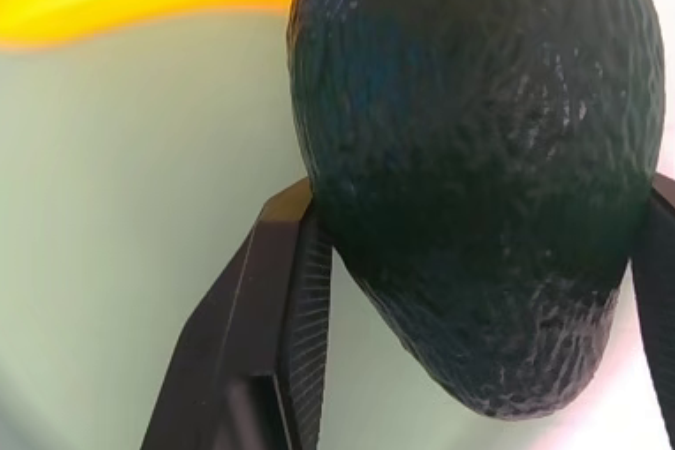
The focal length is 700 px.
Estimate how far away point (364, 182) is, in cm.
10.1
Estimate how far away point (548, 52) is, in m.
0.09
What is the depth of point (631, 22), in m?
0.10
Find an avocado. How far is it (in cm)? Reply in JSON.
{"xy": [477, 52], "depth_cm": 9.1}
